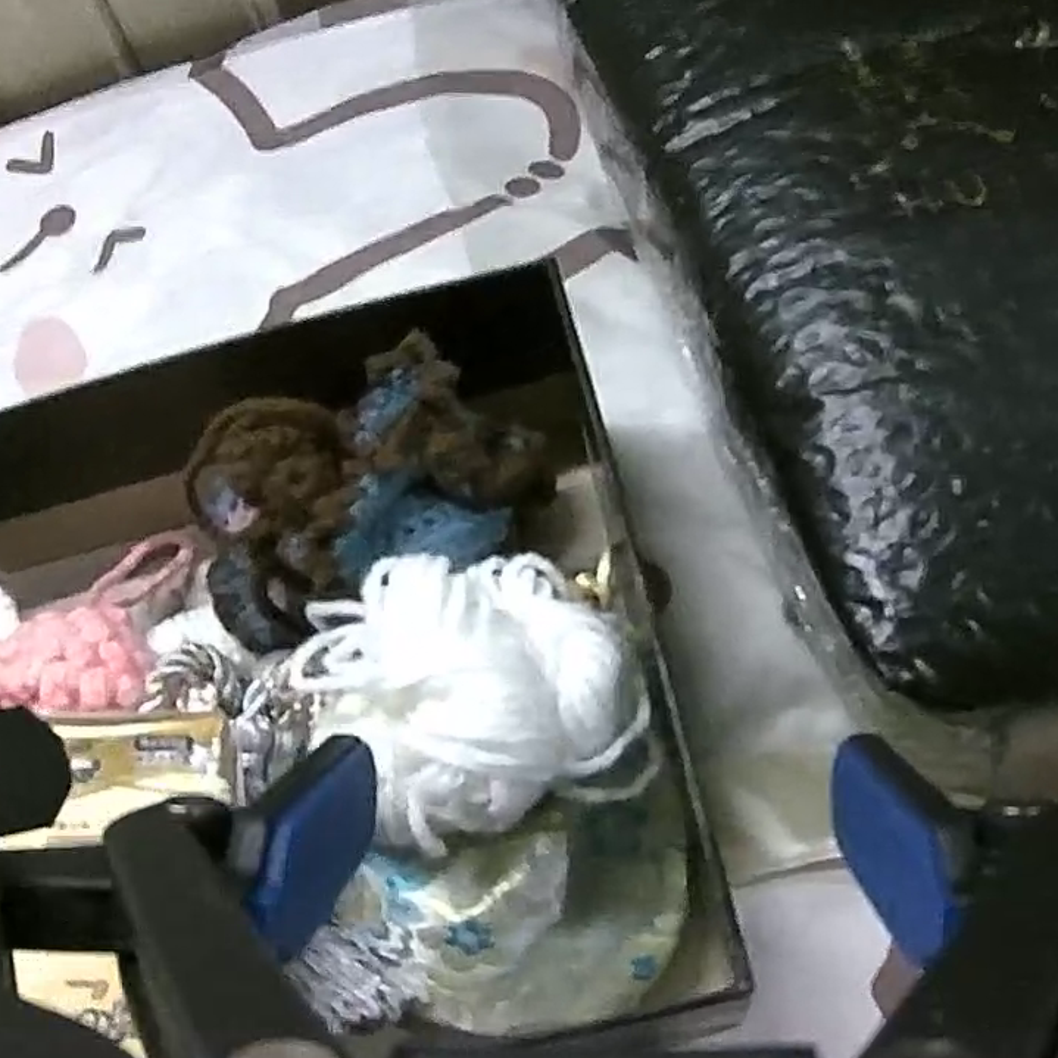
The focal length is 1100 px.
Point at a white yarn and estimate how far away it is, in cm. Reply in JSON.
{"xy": [487, 689], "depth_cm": 19.7}
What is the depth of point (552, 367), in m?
0.289
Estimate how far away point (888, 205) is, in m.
0.248
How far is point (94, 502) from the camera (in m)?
0.294
